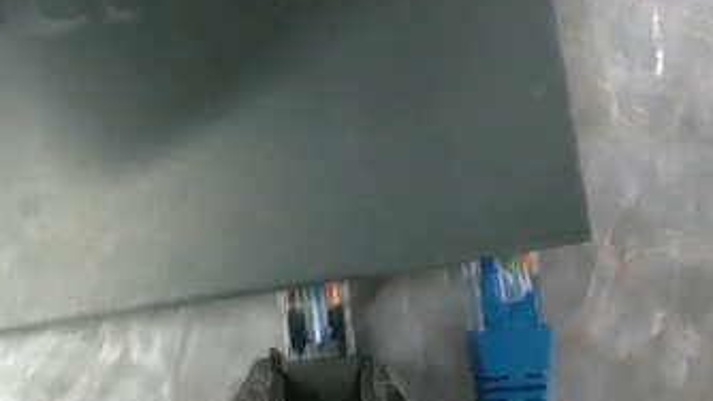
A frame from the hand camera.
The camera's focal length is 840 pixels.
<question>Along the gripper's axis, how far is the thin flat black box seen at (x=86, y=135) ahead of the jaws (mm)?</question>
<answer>Around 20 millimetres forward.</answer>
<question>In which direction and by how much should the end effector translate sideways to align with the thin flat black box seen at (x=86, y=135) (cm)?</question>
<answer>Probably 3.8 centimetres left.</answer>
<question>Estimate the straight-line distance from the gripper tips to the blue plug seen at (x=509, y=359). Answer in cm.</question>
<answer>The fingertips are 3.2 centimetres from the blue plug seen at (x=509, y=359).</answer>
